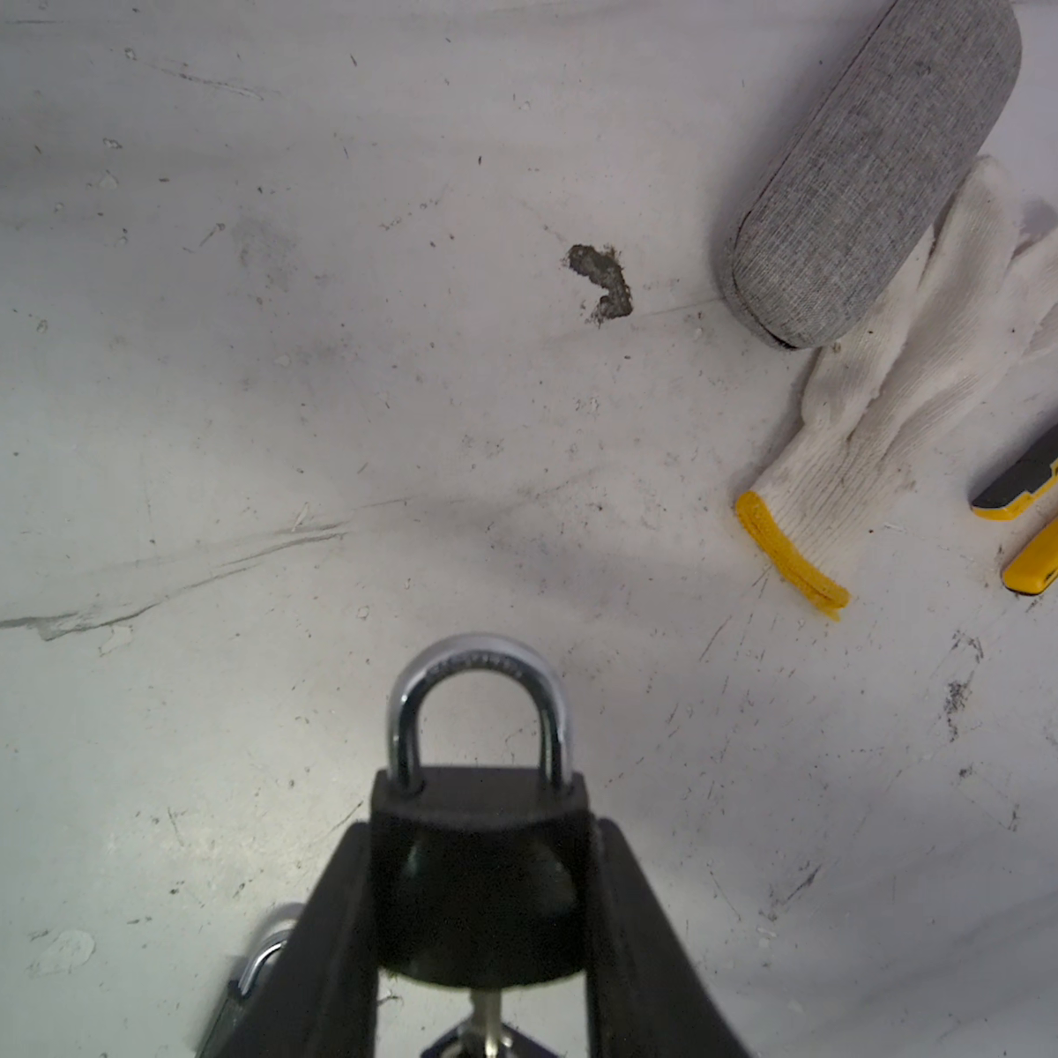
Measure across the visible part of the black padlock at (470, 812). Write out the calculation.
Actual size ≈ 3.1 cm
Edges: (371, 812), (589, 812)
Size in the image = 589 - 371 = 218 px
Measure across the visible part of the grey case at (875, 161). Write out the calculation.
Actual size ≈ 6.0 cm
Edges: (811, 114), (941, 209)
Size in the image = sqrt((941 - 811)^2 + (209 - 114)^2) = 161 px
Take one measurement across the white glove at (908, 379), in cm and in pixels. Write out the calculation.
Actual size ≈ 17.2 cm
Edges: (771, 557), (1018, 237)
Size in the image = sqrt((1018 - 771)^2 + (557 - 237)^2) = 404 px
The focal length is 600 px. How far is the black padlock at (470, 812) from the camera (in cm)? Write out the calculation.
Depth = focal length * actual size / size in the image = 600 * 3.1 / 218 = 8.5 cm
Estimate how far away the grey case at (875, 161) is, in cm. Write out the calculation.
Depth = focal length * actual size / size in the image = 600 * 6.0 / 161 = 22.4 cm
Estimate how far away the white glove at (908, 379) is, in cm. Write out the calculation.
Depth = focal length * actual size / size in the image = 600 * 17.2 / 404 = 25.5 cm
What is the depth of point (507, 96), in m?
0.214
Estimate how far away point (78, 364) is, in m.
0.181
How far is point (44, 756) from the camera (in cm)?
18.4
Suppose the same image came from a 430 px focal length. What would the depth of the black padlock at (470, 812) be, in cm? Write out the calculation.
Depth = focal length * actual size / size in the image = 430 * 3.1 / 218 = 6.1 cm
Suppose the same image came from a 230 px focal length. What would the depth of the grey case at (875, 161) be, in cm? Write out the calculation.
Depth = focal length * actual size / size in the image = 230 * 6.0 / 161 = 8.6 cm
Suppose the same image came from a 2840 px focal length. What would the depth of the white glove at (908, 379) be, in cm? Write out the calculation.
Depth = focal length * actual size / size in the image = 2840 * 17.2 / 404 = 120.9 cm
